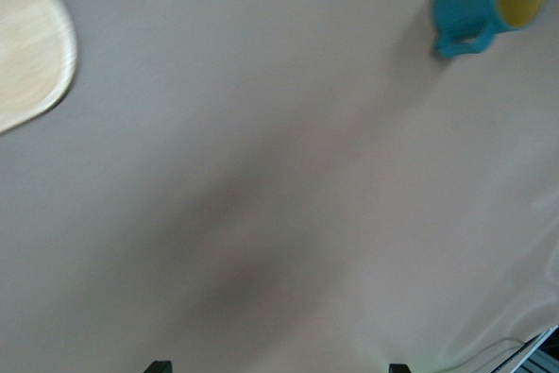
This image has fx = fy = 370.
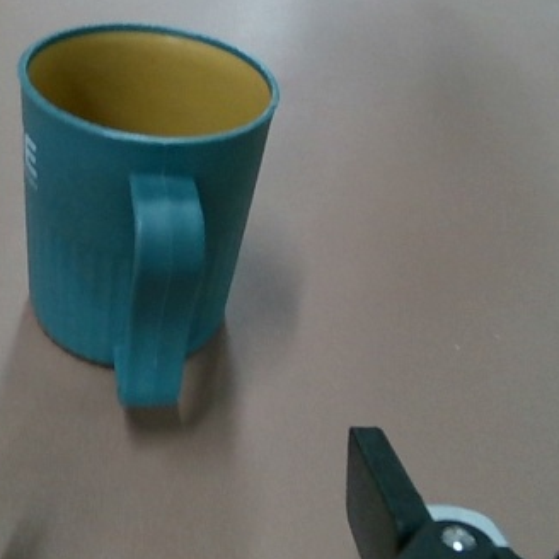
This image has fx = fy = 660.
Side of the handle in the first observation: right.
